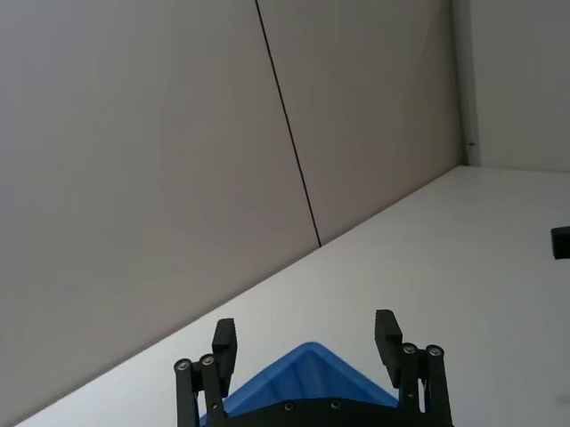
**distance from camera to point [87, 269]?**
41 cm

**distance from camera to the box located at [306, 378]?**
29 cm

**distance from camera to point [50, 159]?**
38 cm

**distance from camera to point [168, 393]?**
38 cm

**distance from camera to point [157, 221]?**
45 cm

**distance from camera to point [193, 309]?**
50 cm

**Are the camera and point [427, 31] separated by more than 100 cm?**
Nope

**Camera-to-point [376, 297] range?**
45 cm

